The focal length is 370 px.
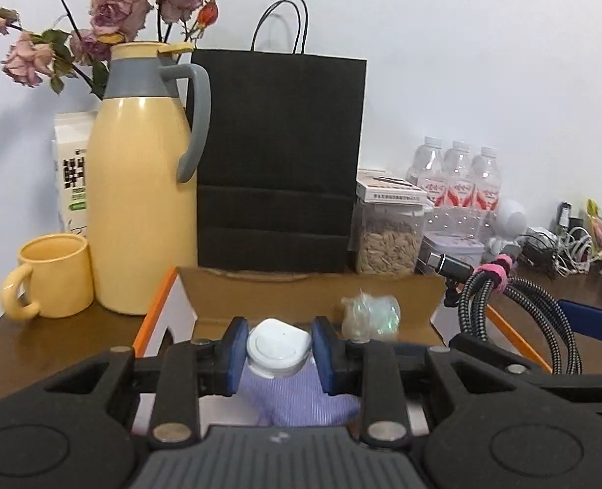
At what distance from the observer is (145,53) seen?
33.3 cm

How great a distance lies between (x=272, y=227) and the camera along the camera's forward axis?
0.545 meters

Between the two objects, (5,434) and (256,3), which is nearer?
(5,434)

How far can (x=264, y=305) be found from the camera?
16.06 inches

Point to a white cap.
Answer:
[279,347]

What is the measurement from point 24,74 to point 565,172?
1.042m

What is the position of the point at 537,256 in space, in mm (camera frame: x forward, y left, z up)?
(667, -507, -28)

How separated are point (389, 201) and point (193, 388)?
0.464 metres

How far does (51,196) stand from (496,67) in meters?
0.919

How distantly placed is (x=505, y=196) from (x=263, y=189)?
525mm

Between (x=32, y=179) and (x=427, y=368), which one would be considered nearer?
(x=427, y=368)

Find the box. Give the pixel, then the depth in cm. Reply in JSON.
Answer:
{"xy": [185, 300], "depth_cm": 38.2}

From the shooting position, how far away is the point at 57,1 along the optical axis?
0.459 metres

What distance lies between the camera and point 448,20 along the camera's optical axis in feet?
1.836

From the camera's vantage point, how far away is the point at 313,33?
55.3 centimetres

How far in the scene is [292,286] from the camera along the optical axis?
402 mm

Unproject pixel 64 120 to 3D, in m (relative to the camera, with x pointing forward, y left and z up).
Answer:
(0.411, 0.326, 0.172)

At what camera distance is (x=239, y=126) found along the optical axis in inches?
19.64
